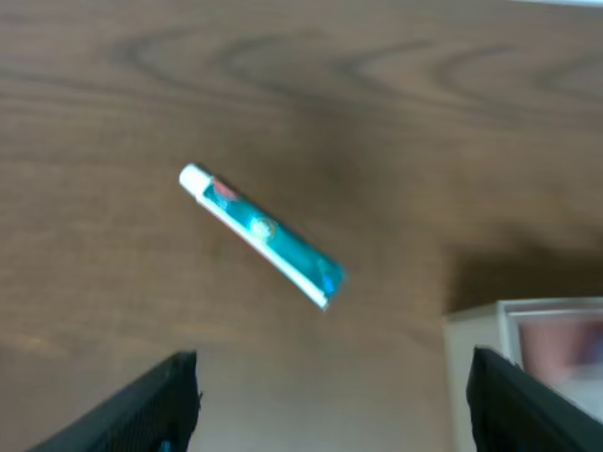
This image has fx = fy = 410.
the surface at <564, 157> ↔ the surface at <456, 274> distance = 16.2 centimetres
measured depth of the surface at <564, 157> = 36.3 centimetres
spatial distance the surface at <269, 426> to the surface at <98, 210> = 20.4 centimetres
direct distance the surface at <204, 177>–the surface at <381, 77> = 18.8 centimetres
